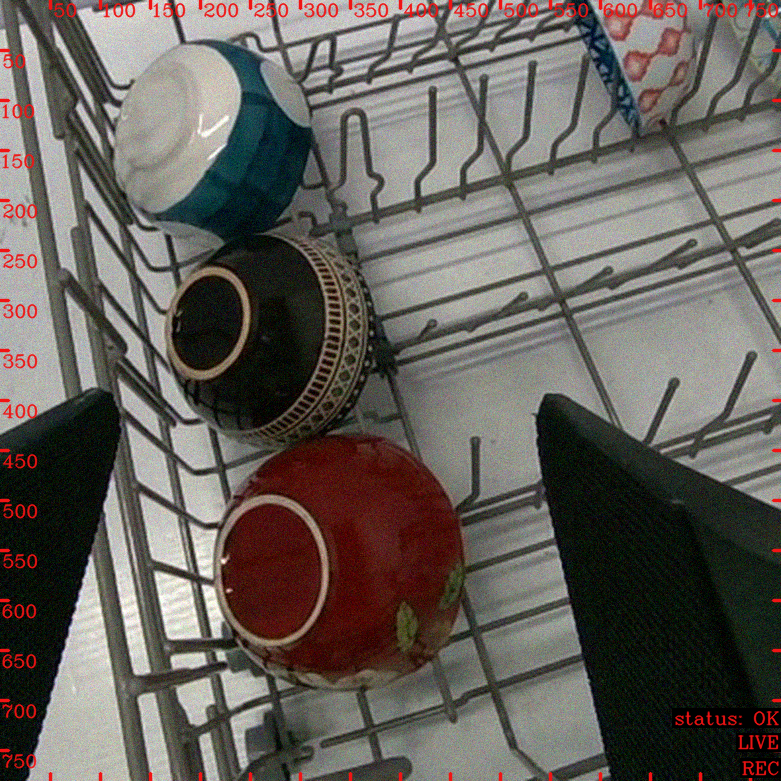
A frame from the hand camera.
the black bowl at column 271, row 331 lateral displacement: Left 3.4 centimetres.
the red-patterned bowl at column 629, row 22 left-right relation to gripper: Right.
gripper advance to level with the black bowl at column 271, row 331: 13.5 centimetres.
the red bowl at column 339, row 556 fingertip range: 17.2 centimetres.
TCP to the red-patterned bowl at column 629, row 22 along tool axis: 29.5 centimetres.
